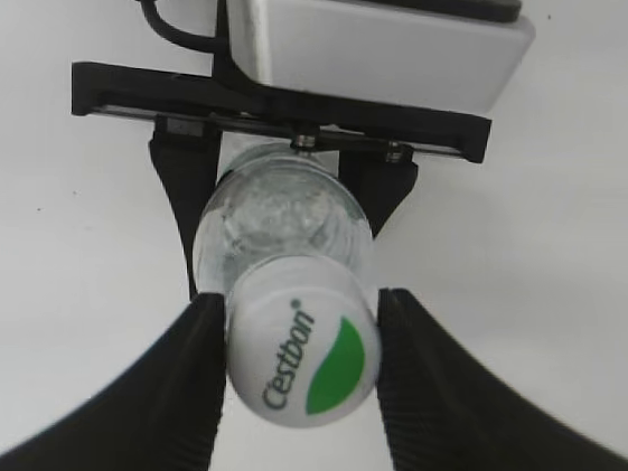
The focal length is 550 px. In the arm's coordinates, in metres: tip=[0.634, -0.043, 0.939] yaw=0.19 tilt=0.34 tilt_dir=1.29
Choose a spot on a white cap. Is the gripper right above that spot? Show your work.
White cap: pixel (303, 349)
Where the gripper would land: (303, 331)
Error right in the picture ~ -0.004 m
Error up in the picture ~ 0.004 m
Picture right, in the arm's axes = (cos(yaw), sin(yaw)) = (cos(0.19), sin(0.19)) = (0.982, 0.189)
Picture up, in the arm's axes = (-sin(yaw), cos(yaw)) = (-0.189, 0.982)
Move = error right * picture right + error up * picture up = -0.004 * (0.982, 0.189) + 0.004 * (-0.189, 0.982) = (-0.005, 0.003) m
Goal = tip + move = (0.634, -0.043) + (-0.005, 0.003) = (0.629, -0.040) m
Length of the move = sqrt((-0.005)**2 + 0.003**2) = 0.006 m
Lined up (within 0.02 m)? 0.006 < 0.02, so yes
